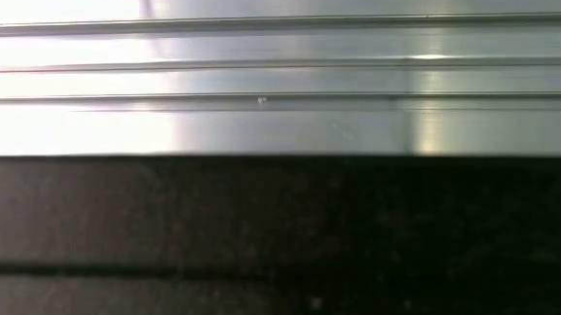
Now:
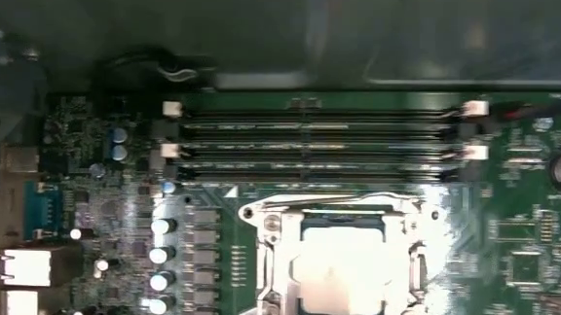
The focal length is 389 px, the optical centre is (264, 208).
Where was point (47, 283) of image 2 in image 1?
out of view
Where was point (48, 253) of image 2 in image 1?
out of view
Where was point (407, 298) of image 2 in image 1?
out of view
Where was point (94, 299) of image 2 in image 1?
out of view
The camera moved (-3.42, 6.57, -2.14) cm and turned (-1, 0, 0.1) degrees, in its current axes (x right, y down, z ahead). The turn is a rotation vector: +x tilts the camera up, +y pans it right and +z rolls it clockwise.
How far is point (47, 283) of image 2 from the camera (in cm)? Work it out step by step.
In image 1: out of view, so can't triangulate
Depth by eye ≈ 17.9 cm
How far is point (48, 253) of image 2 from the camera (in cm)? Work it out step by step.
In image 1: out of view, so can't triangulate
Depth by eye ≈ 17.9 cm
